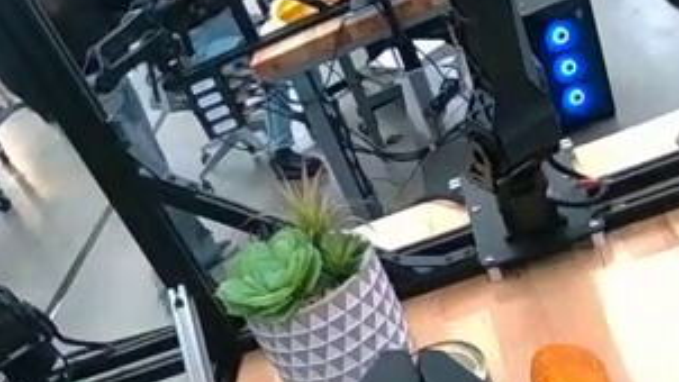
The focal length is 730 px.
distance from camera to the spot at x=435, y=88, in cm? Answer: 322.0
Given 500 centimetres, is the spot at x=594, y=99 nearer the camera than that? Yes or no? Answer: Yes.
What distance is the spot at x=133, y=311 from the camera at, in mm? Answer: 2850
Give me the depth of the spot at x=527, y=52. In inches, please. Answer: 25.3
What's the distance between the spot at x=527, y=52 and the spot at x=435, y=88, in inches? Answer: 102.7
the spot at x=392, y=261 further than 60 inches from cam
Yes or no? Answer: No.
